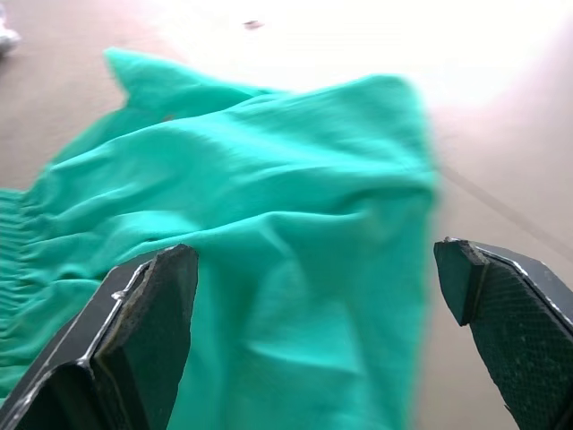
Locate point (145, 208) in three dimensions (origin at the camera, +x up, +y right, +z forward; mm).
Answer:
(2, -66, 162)

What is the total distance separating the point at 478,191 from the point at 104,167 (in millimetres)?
176

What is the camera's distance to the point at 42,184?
0.181m

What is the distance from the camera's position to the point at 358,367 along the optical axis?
0.111 m

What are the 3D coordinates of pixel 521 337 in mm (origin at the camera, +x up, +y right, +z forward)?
(-24, 46, 67)

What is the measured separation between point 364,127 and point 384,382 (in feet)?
0.333

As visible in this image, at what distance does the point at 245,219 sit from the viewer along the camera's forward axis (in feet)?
0.387

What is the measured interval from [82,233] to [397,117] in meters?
0.157

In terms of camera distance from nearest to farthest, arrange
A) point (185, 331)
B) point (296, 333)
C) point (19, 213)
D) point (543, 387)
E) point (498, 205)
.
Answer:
point (543, 387), point (185, 331), point (296, 333), point (498, 205), point (19, 213)

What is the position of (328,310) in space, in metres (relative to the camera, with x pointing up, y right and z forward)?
(-0.033, 0.014, 0.118)

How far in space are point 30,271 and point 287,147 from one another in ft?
0.430

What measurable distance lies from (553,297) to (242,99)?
16.9 cm

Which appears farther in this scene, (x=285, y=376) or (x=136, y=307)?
(x=285, y=376)

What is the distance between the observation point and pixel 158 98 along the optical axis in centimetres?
18.2

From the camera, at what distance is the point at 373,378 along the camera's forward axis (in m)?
0.110

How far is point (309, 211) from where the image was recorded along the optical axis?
5.14 inches

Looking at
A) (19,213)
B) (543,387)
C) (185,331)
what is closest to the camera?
(543,387)

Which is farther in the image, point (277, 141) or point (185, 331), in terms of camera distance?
point (277, 141)

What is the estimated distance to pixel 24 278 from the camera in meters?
0.157

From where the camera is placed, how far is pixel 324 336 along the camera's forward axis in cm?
11.2

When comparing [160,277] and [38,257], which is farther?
[38,257]

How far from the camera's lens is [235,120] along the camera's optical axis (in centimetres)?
16.5

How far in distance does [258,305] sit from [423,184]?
0.084m
